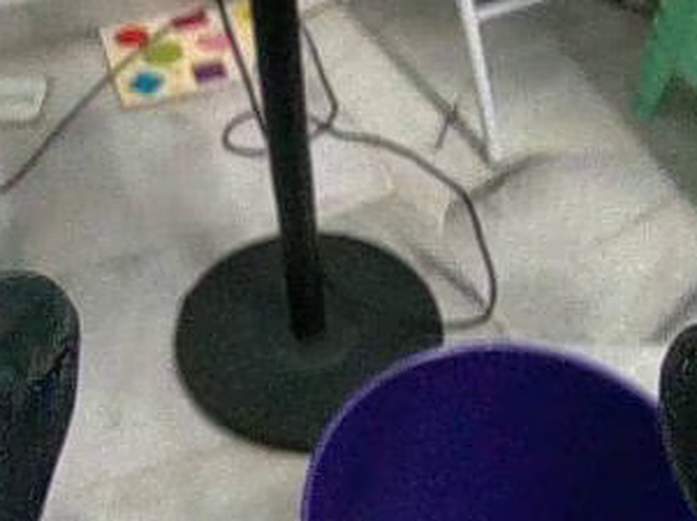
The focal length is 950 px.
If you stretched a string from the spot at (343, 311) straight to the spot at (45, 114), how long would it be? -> The vector from the spot at (343, 311) to the spot at (45, 114) has a length of 51.3 centimetres.
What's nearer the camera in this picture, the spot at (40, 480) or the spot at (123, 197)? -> Comparing how far the spot at (40, 480) and the spot at (123, 197) are from the camera, the nearer is the spot at (40, 480).
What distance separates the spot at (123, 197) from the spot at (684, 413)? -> Straight-line distance, the spot at (123, 197) to the spot at (684, 413): 106.9 centimetres.
